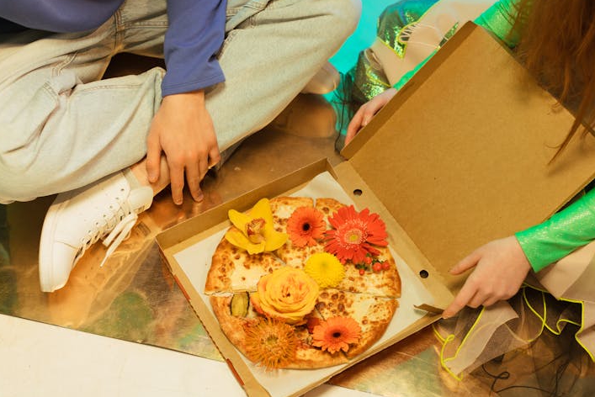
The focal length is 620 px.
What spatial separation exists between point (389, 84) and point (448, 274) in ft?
1.46

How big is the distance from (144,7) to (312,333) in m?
0.61

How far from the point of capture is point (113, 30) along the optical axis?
3.46 feet

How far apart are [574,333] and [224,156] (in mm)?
670

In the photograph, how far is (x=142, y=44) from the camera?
3.68 feet

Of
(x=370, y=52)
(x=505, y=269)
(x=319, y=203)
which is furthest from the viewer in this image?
(x=370, y=52)

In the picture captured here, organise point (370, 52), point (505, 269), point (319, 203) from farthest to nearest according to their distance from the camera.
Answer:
point (370, 52) → point (319, 203) → point (505, 269)

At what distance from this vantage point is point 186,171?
1047 mm

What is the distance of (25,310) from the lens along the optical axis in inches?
39.5

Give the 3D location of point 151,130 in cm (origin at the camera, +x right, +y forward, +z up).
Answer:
(-23, 99, 11)

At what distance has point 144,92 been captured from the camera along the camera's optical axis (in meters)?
1.03

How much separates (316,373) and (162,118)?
1.51ft

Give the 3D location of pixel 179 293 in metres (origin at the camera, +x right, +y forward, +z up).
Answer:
(-0.20, 1.03, -0.16)

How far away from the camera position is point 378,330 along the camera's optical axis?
0.93 meters

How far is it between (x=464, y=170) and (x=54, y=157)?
62cm

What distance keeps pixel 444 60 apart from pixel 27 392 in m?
0.82

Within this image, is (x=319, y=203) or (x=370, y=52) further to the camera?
(x=370, y=52)

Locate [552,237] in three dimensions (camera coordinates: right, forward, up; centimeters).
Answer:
(35, 87, -5)

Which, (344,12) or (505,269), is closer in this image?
(505,269)

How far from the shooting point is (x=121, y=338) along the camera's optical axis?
3.23 ft

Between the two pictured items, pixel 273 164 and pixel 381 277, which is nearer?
pixel 381 277

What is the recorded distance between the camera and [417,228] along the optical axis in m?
1.01

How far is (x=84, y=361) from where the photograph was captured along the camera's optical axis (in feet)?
3.16
